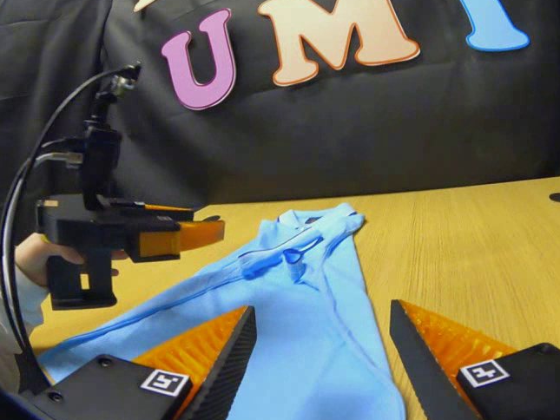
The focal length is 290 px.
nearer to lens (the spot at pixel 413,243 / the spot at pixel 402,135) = The spot at pixel 413,243
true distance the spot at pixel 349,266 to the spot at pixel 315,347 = 15.1 cm
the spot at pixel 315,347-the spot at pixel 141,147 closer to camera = The spot at pixel 315,347
